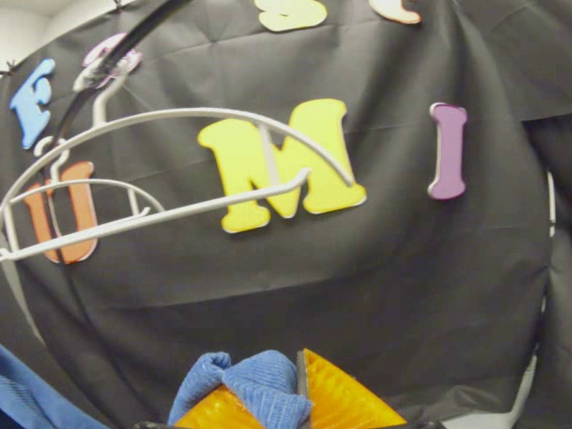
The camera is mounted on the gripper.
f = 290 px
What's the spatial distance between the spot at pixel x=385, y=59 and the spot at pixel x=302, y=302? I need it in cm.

Approximately 76.3 cm.

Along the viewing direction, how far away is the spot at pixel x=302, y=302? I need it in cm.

70.7 cm from the camera.

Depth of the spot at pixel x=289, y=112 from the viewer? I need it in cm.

62.9 cm or so.

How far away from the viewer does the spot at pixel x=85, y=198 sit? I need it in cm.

Close to 58.6 cm.

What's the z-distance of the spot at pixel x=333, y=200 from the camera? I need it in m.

It's about 0.650 m away.

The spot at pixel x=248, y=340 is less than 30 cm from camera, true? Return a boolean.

False

